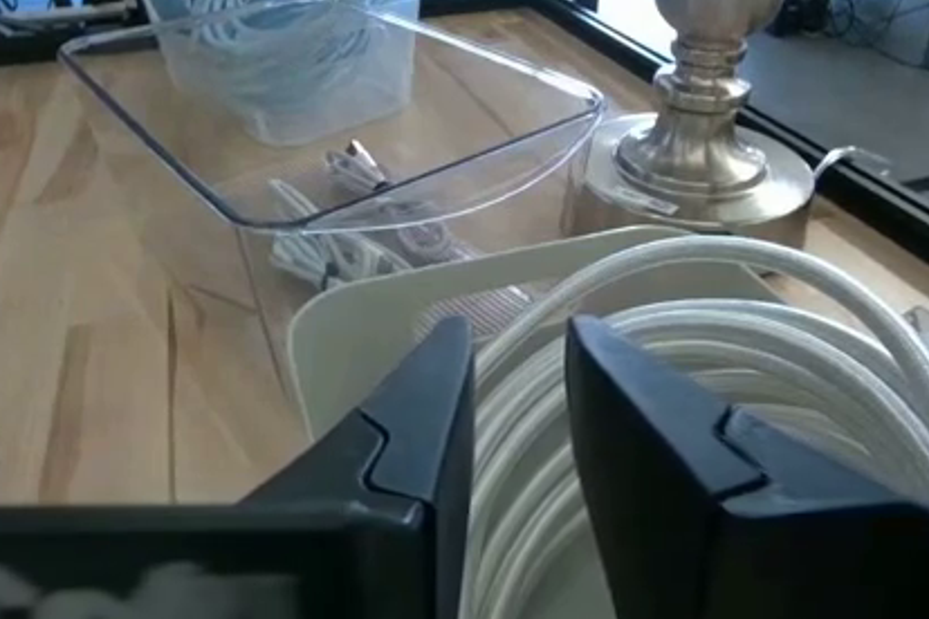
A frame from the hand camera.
If we only count the gripper's forward direction, how far is the gray bin seen at 351,317 from the fingertips? I need it in centimetres. Number only.
9.3

The gray bin seen at 351,317, left or right of the fingertips, and how much? I need it in centimetres. Number only. Use signs: + is left.
4.4

